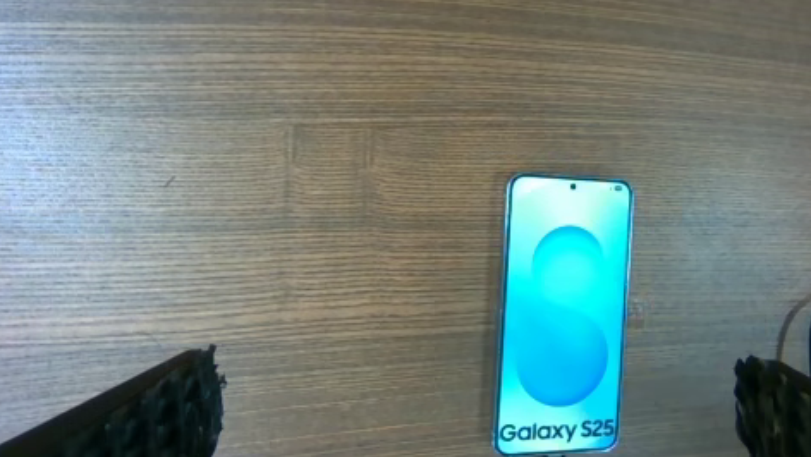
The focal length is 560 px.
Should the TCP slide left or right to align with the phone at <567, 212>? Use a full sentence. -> From the hand's current position, the phone at <567, 212> is to the right.
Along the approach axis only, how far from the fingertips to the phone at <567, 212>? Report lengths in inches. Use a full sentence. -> The along-axis distance from the fingertips to the phone at <567, 212> works out to 7.4 inches.
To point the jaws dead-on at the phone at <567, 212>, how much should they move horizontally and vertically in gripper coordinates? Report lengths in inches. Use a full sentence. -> In the gripper frame, pointing the fingers straight at the phone at <567, 212> calls for a shift of 1.6 inches to the right and 2.7 inches down.
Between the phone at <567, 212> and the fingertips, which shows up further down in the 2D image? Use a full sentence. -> In the 2D image, the fingertips appear further down.
